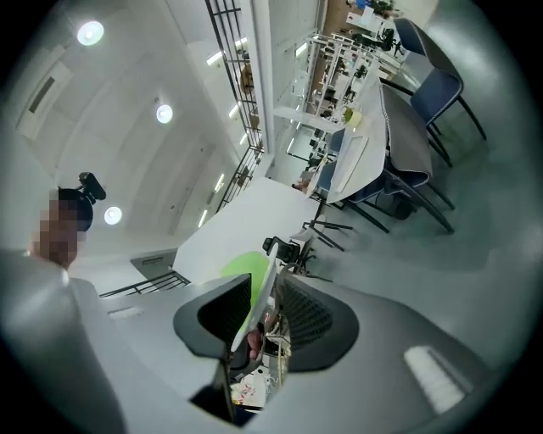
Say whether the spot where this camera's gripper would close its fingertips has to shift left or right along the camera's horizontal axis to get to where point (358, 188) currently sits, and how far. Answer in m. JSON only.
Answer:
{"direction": "right", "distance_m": 0.451}

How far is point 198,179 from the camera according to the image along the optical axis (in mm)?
6092

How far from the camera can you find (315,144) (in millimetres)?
5764

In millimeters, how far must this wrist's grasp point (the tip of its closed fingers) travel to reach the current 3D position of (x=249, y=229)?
3607

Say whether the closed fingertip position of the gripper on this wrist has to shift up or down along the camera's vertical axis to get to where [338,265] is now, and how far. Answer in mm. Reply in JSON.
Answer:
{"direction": "down", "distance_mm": 736}

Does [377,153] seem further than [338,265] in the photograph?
No

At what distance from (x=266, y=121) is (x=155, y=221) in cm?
622.2

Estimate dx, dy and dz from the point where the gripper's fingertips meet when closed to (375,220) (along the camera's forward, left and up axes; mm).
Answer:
(857, -968, -13)

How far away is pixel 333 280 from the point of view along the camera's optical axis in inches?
66.45

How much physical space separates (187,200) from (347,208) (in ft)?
22.802

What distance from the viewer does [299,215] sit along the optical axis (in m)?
3.617

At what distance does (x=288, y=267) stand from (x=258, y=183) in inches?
107.71

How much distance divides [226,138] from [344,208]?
593.9cm

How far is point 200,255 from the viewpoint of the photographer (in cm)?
369.0

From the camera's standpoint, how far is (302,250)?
3.187 meters

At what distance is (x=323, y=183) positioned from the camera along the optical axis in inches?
47.69

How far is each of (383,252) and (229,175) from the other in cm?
793.0

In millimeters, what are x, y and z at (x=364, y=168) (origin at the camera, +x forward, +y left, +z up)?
(545, -486, 231)

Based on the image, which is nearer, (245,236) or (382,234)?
(382,234)

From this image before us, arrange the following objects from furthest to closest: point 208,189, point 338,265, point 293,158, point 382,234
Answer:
point 208,189
point 293,158
point 338,265
point 382,234

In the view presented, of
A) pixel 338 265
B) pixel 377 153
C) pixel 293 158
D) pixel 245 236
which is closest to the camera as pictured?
pixel 377 153

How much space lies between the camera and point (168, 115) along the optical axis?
8.203 feet

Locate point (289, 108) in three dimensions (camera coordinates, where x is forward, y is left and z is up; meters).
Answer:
(3.061, -0.597, 3.009)

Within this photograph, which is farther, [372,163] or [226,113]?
[226,113]

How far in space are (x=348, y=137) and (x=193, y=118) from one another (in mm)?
5999

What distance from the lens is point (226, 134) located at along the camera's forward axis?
5.256 m

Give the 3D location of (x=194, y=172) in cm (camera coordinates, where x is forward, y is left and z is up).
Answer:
(575.4, 371.7, 205.9)
